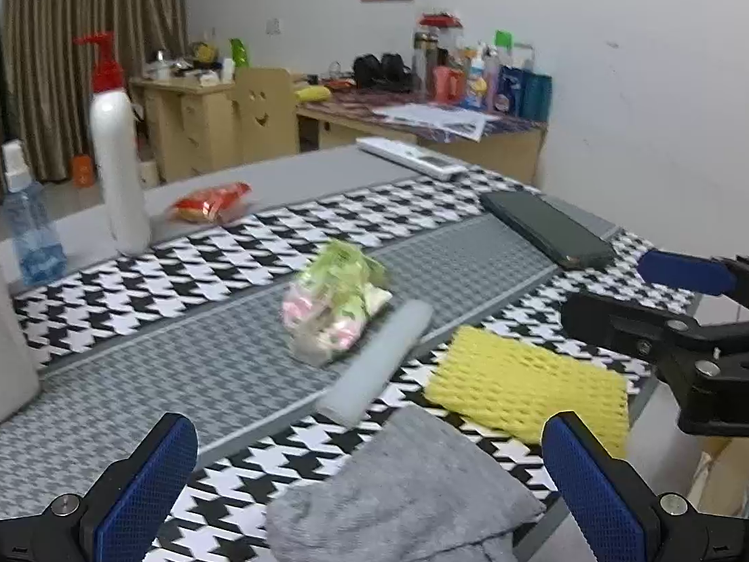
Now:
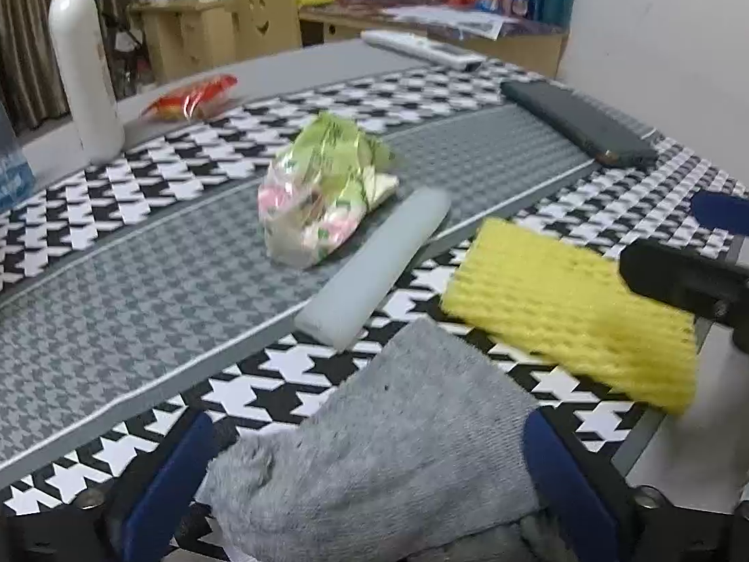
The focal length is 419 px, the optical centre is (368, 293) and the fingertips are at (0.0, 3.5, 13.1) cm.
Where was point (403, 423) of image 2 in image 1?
[397, 475]
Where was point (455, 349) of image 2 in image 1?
[434, 424]
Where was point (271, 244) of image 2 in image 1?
[292, 345]
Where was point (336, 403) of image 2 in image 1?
[348, 465]
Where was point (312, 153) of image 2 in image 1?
[325, 274]
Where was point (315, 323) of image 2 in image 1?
[330, 407]
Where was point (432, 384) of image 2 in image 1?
[417, 449]
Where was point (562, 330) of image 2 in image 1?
[516, 411]
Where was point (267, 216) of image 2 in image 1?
[291, 325]
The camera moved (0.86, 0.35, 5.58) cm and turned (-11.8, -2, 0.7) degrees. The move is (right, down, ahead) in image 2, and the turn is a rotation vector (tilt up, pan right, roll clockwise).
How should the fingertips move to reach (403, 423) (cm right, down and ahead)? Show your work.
In image 1: (397, 475)
Lens distortion: too large to triangulate
Depth: about 11.1 cm
Right of the camera: about 1.0 cm
Down from the camera: about 3.6 cm
From the fingertips = (right, down, depth) - fingertips = (1.0, 3.6, 11.1) - (0.0, 3.5, 13.1) = (1.0, 0.1, -2.0) cm
Is that point where the fingertips would close? yes
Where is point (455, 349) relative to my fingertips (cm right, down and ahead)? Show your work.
In image 1: (434, 424)
Lens distortion: too large to triangulate
Depth: about 13.4 cm
Right of the camera = (x - centre x) * depth / focal length = (455 - 368) * 13.4 / 419 = 2.8 cm
Down from the camera = (y - centre y) * depth / focal length = (349 - 293) * 13.4 / 419 = 1.8 cm
From the fingertips = (right, down, depth) - fingertips = (2.8, 1.8, 13.4) - (0.0, 3.5, 13.1) = (2.8, -1.7, 0.3) cm
Is that point where the fingertips would close? maybe
